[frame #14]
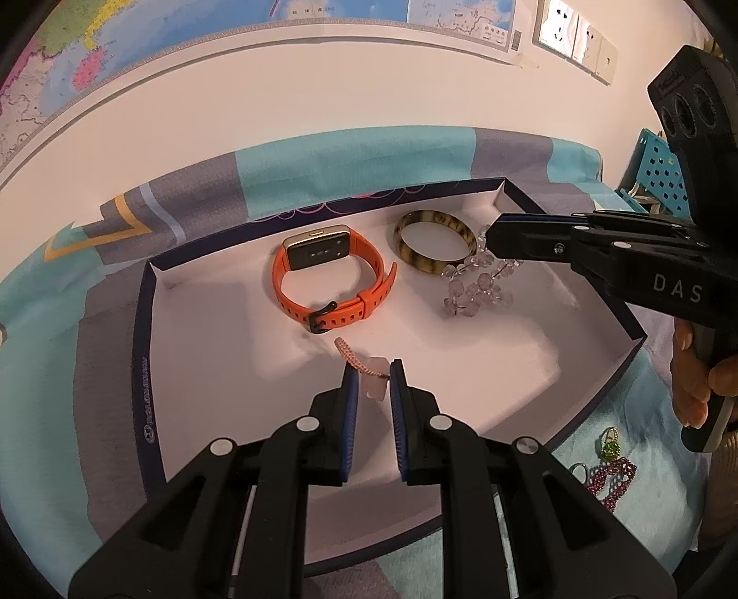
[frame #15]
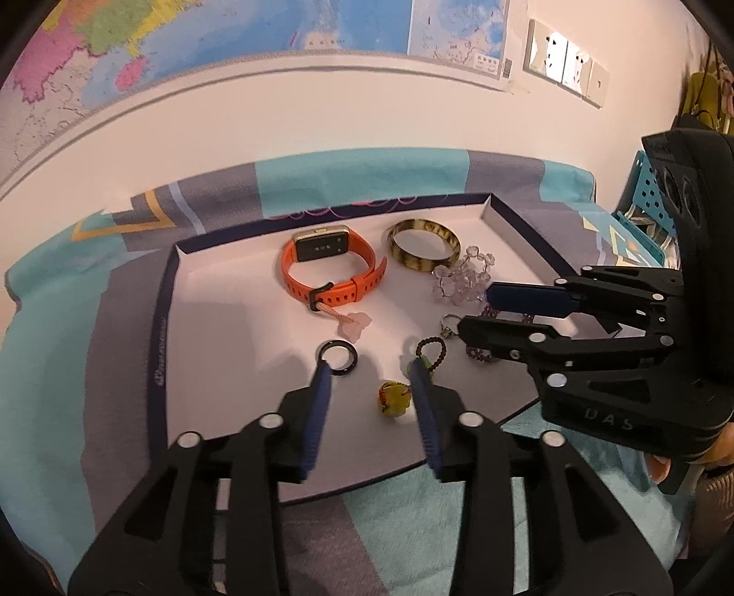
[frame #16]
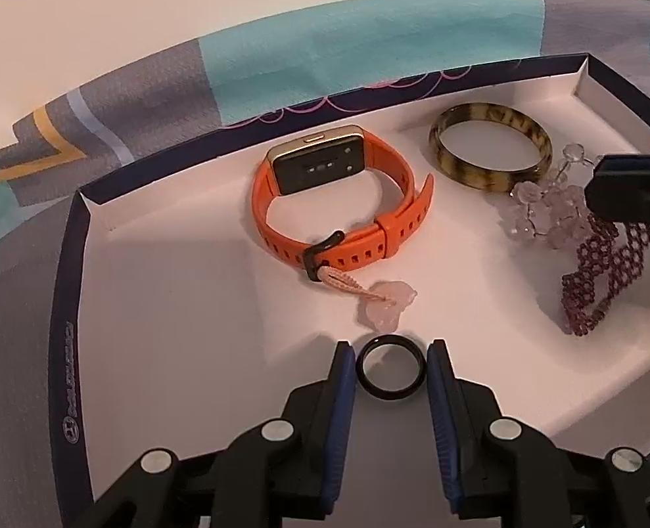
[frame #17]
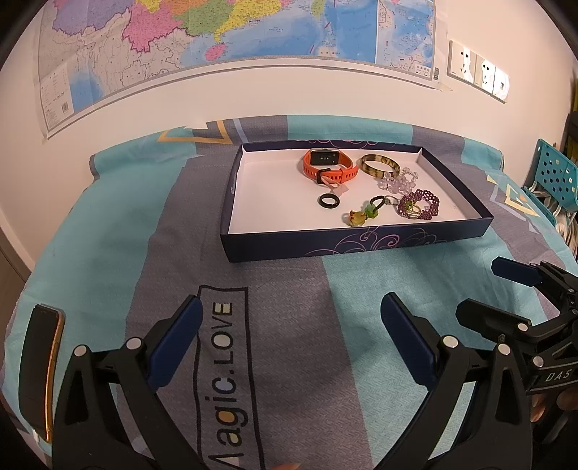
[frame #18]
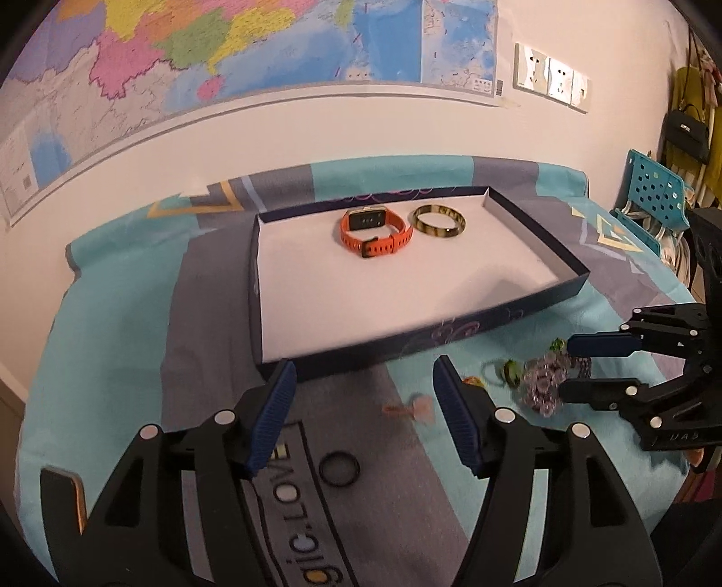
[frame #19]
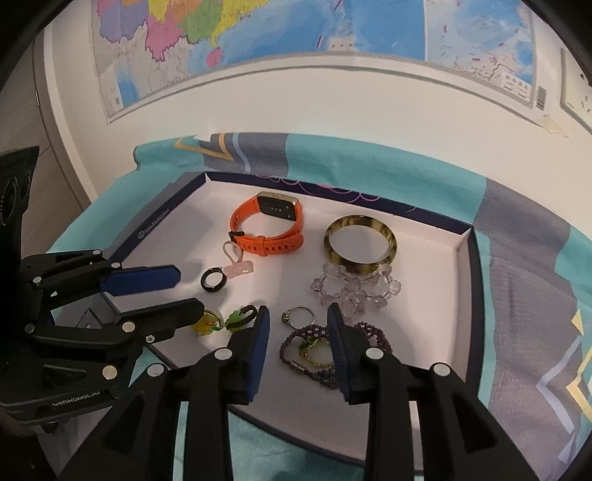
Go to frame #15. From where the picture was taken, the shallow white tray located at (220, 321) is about 17cm away.
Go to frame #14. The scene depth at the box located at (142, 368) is 11cm.
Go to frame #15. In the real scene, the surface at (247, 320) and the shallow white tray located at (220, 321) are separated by 2cm, point to point.
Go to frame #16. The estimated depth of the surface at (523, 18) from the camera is 24cm.
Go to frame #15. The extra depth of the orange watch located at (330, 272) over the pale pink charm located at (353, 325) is 3cm.
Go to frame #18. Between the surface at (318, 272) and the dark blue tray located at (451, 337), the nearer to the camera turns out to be the dark blue tray located at (451, 337).
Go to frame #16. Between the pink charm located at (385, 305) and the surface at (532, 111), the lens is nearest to the pink charm located at (385, 305).
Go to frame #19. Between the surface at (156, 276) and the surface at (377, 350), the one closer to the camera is the surface at (377, 350).
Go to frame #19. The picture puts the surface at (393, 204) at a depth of 18cm.
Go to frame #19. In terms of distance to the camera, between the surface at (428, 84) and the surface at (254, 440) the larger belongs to the surface at (428, 84).
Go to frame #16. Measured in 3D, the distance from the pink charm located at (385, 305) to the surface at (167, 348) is 8cm.
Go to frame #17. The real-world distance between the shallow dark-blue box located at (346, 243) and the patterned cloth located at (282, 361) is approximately 10cm.
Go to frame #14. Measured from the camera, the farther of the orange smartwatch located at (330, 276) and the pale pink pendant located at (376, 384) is the orange smartwatch.
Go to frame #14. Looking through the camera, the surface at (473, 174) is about 31cm away.
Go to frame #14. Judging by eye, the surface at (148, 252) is 21cm from the camera.
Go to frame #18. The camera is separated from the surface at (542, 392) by 15cm.
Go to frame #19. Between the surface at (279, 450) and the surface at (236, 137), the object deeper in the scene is the surface at (236, 137).
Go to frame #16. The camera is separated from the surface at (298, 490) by 7cm.
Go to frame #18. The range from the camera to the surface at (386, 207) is 31cm.
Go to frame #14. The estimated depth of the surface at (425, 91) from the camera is 23cm.
